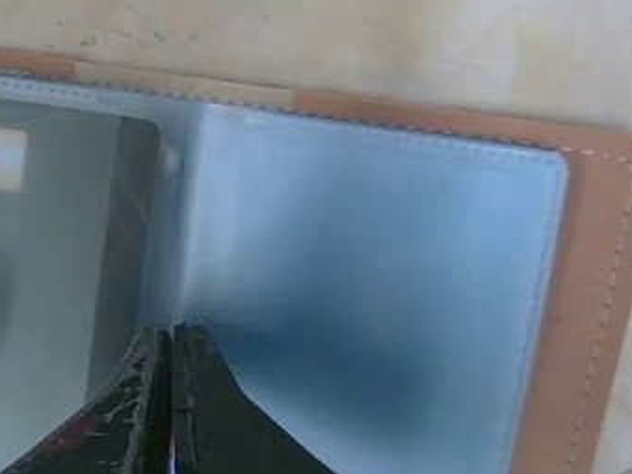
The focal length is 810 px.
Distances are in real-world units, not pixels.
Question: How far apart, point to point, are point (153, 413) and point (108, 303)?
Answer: The distance of point (153, 413) from point (108, 303) is about 5.3 cm.

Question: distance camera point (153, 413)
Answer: Along the camera's viewing axis, point (153, 413) is 10.1 cm out.

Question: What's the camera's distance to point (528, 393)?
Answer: From the viewpoint of this photo, point (528, 393) is 14.1 cm away.

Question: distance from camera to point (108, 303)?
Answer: Point (108, 303) is at a depth of 14.9 cm.

